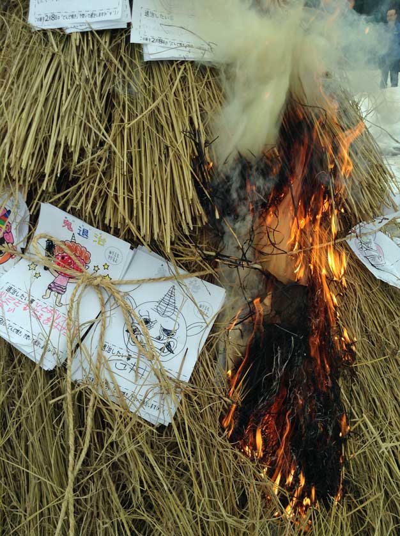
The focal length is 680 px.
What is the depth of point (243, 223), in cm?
93.1
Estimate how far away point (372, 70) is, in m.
1.016
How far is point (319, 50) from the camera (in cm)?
93.8
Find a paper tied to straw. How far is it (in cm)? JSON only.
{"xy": [161, 338], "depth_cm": 92.0}
